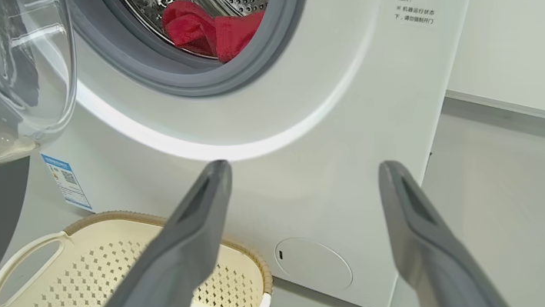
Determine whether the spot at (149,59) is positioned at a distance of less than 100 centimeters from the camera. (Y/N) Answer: Y
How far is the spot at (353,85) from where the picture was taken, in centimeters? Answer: 31.3
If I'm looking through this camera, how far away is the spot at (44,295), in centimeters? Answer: 45.3
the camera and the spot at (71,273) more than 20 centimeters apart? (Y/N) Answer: Y
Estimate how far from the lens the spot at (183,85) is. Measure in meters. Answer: 0.418
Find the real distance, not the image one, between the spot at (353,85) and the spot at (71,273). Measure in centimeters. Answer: 41.6
